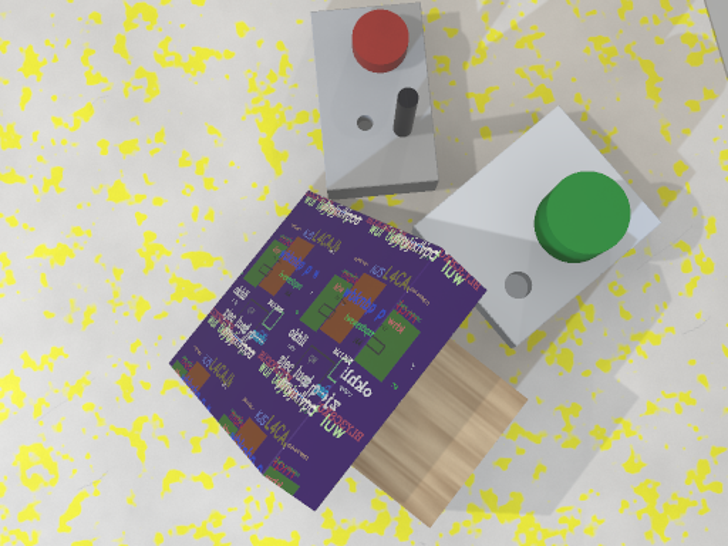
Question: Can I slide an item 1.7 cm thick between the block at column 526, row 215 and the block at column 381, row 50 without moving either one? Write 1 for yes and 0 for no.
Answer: 0

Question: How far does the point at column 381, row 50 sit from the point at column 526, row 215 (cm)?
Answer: ~11.1 cm

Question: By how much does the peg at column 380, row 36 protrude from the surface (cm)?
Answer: ~1.4 cm

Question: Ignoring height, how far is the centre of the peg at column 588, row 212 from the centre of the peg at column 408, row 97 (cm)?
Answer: ~9.9 cm

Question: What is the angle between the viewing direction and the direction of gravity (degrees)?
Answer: ~6 deg

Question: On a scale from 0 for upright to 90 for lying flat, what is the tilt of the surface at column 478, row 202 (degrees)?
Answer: ~90 deg

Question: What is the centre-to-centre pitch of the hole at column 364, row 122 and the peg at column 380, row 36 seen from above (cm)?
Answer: ~4.1 cm

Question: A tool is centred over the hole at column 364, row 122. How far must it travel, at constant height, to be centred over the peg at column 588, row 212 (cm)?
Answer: ~11.7 cm

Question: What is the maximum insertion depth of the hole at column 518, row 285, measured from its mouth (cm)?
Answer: ~1.3 cm

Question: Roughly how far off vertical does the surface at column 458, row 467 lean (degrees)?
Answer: ~90 deg

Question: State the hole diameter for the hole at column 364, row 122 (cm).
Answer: ~0.8 cm

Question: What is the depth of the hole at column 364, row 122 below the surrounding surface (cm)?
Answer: ~1.1 cm

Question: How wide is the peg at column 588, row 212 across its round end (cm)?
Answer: ~4.0 cm

